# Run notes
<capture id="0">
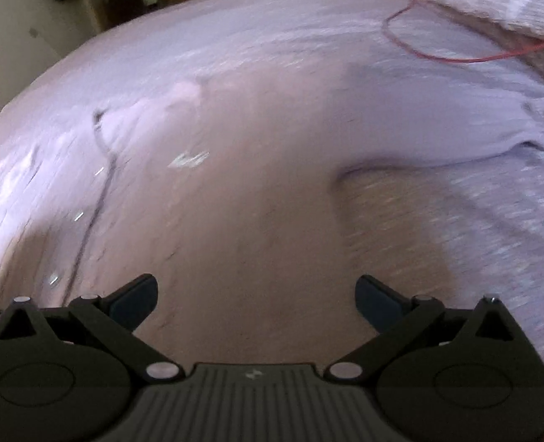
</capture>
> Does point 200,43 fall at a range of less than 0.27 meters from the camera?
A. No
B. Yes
A.
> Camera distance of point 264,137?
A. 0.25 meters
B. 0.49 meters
A.
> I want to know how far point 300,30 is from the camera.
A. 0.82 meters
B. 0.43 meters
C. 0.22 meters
B.
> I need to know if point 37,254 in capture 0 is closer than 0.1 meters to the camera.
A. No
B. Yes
A.
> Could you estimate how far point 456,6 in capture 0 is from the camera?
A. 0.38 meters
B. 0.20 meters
A.
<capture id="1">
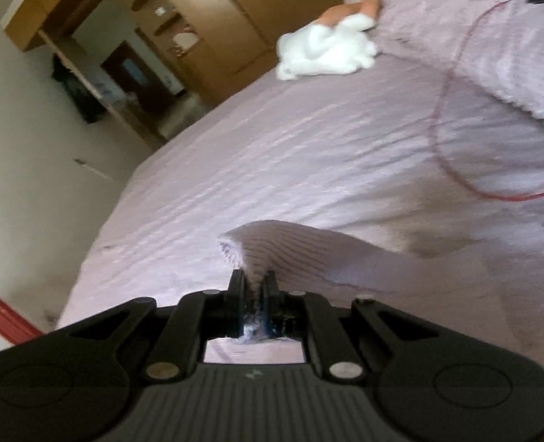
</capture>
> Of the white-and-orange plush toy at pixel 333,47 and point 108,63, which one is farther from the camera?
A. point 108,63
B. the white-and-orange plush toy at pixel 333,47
A.
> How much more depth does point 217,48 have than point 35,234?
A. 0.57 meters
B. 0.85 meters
A.
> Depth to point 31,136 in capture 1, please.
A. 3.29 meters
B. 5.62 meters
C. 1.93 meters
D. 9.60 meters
C.
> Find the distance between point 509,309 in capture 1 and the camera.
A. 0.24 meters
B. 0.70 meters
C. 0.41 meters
A.
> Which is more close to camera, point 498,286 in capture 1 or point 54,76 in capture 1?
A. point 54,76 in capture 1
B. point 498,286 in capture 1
B.
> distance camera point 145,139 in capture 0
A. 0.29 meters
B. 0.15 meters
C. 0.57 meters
A.
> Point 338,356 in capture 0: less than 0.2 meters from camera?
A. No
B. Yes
B.
